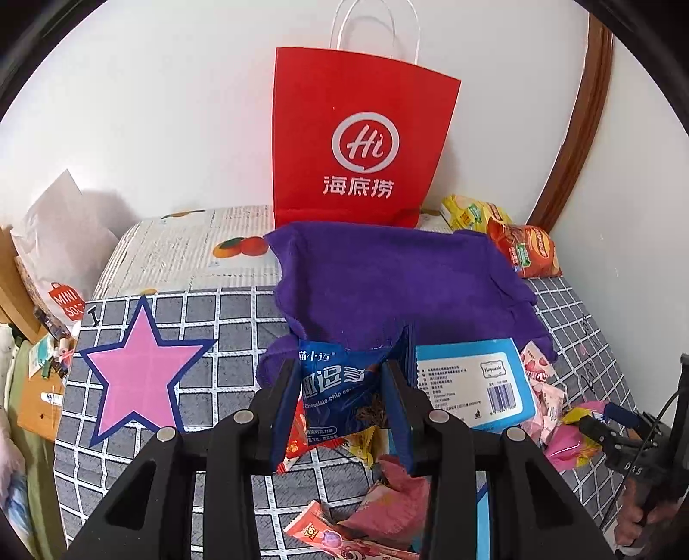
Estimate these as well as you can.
what's the gap in depth from the spot at (x=267, y=429) to the spot at (x=460, y=172)
(in cm) Use a full sentence.
The additional distance from the camera to the spot at (x=460, y=172), beyond the spot at (x=267, y=429), is 39.3 cm.

Is the spot at (x=209, y=319) or is the spot at (x=202, y=446) the farther one from the camera? Use a full sentence.
Measured from the camera, the farther of the spot at (x=209, y=319) and the spot at (x=202, y=446) is the spot at (x=209, y=319).

Distance from the spot at (x=272, y=222) to the spot at (x=210, y=395)? (in cm) Use a full sentence.
The Euclidean distance from the spot at (x=210, y=395) to the spot at (x=272, y=222) measures 28.6 cm.

